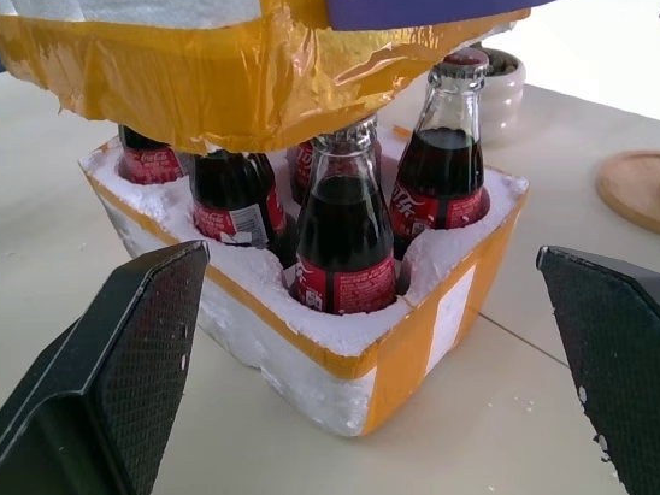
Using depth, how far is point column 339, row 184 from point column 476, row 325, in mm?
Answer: approximately 185 millimeters
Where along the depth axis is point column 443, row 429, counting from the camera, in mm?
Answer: approximately 283 millimeters
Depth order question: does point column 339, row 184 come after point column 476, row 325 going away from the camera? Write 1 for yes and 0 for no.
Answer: 0
